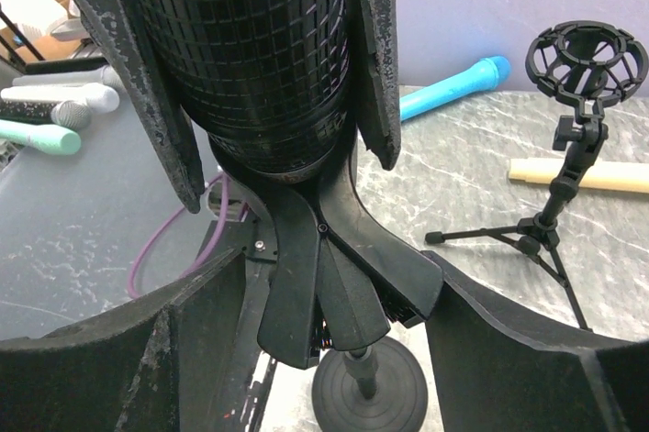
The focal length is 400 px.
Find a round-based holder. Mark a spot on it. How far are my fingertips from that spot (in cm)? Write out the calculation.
Where the fingertips would meet: pixel (329, 260), depth ~ 14.9 cm
Round-based holder: pixel (390, 411), depth ~ 37.4 cm
Ahead = object depth - fingertip depth = 37.4 - 14.9 = 22.5 cm
Right of the fingertips ~ 4.9 cm
Down from the fingertips ~ 17.1 cm
Total distance = sqrt(ahead**2 + right**2 + down**2) = sqrt(22.5**2 + 4.9**2 + 17.1**2) = 28.7 cm
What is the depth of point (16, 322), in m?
0.459
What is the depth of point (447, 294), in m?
0.106
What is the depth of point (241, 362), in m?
0.412
